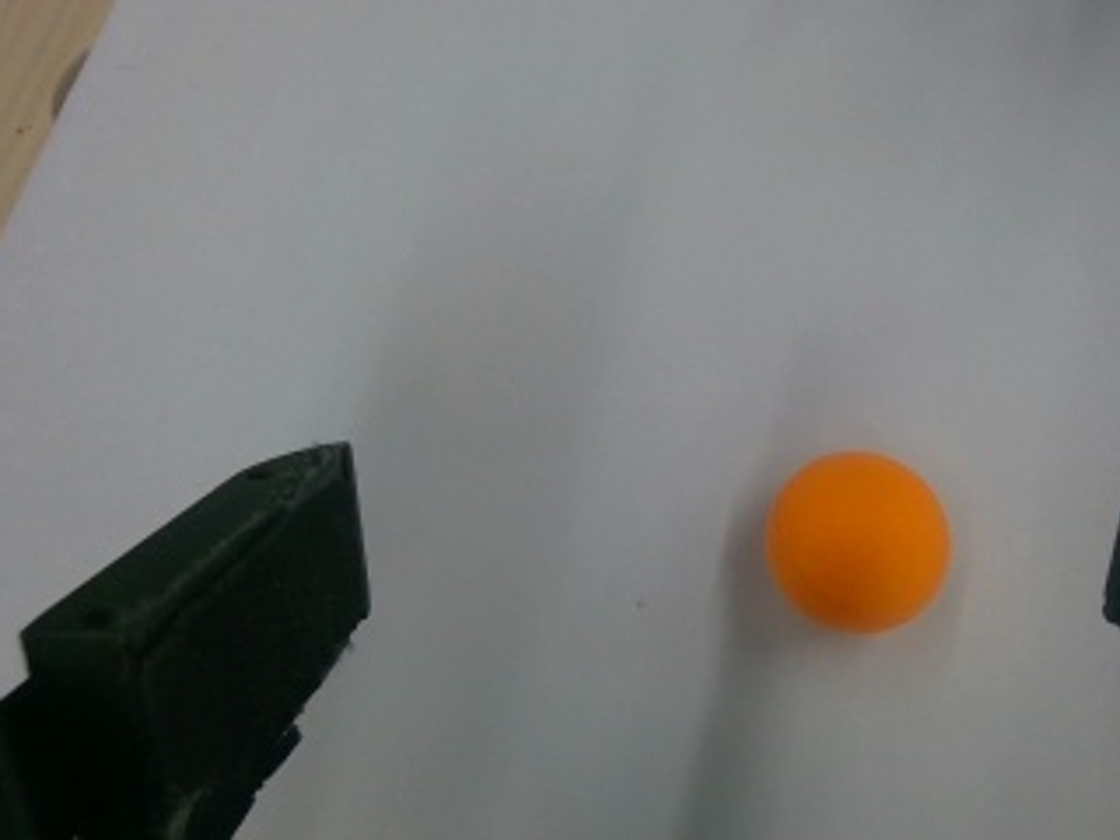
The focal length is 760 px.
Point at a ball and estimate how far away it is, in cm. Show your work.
Position in the image: (859, 537)
Edge pixels: (764, 542), (950, 542)
Apparent size = 950 − 764 = 186 px
Physical size ≈ 3.9 cm
Distance = focal length × physical size / apparent size = 760 × 3.9 / 186 = 15.9 cm
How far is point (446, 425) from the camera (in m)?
0.218
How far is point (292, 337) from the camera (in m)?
0.233
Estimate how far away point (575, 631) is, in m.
0.198
